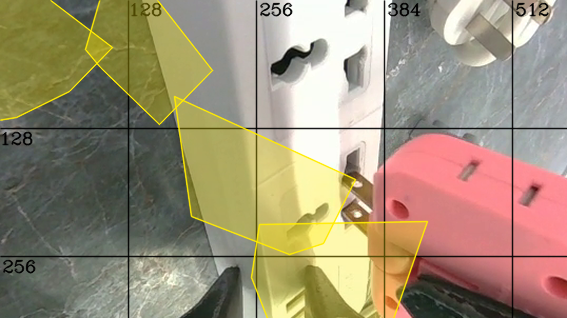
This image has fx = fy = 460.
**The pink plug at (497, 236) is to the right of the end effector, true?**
Yep.

